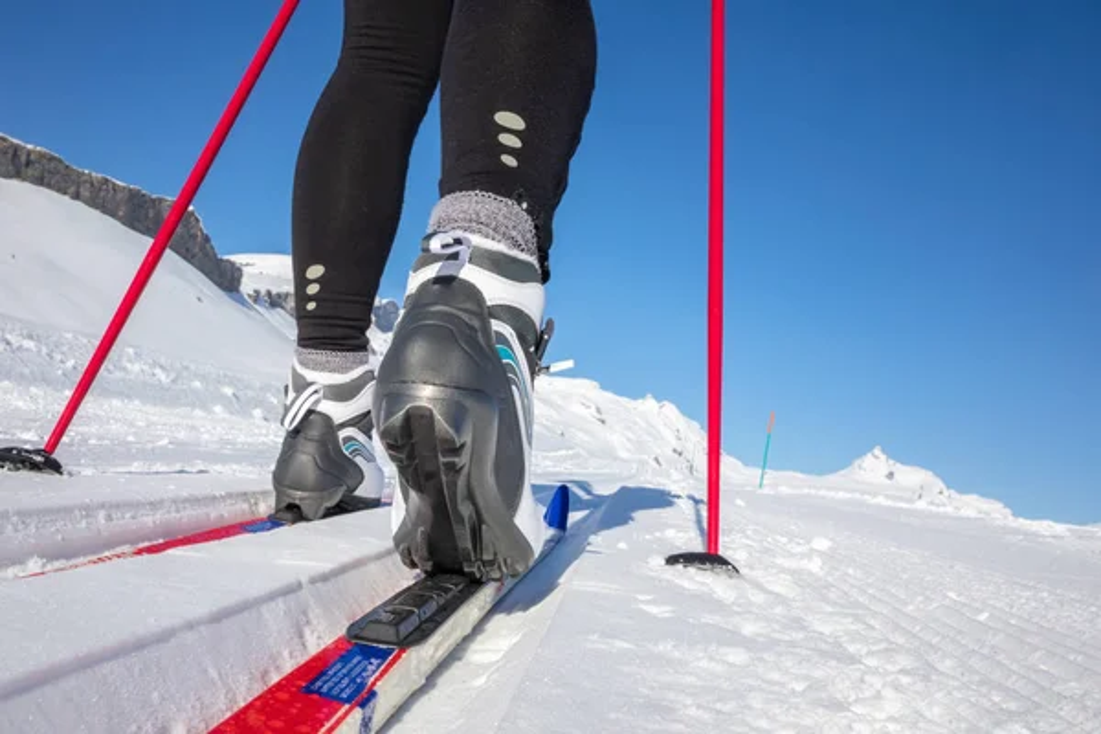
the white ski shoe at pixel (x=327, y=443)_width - 0.097 m
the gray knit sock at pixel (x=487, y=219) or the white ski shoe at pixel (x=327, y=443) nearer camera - the gray knit sock
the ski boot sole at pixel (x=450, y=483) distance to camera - 0.687 m
